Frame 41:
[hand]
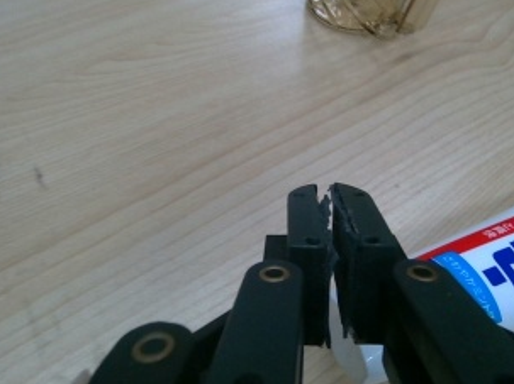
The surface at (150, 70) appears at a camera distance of 24.0 cm.
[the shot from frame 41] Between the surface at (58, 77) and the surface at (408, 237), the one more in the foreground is the surface at (408, 237).
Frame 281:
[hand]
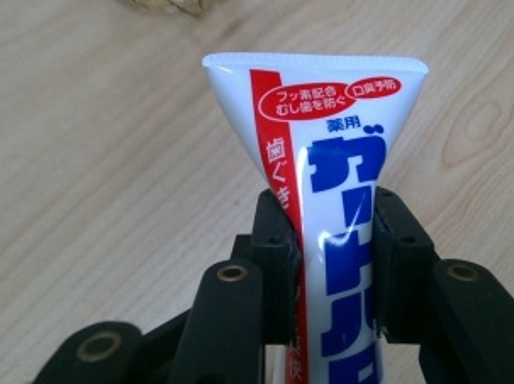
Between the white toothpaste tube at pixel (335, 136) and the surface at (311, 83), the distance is 1.3 cm.
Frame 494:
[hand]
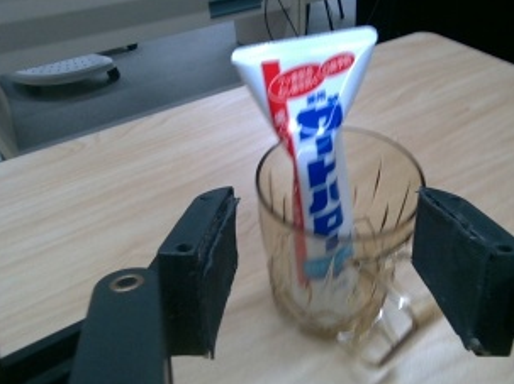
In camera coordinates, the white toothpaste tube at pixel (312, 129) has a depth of 15.4 cm.
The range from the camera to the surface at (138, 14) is 125.6 cm.
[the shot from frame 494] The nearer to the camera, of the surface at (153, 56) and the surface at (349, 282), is the surface at (349, 282).
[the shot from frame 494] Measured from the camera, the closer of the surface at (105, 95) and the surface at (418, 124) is the surface at (418, 124).
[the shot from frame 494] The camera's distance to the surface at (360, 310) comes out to 19.0 cm.
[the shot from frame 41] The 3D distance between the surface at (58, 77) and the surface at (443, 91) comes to 24.2 cm.
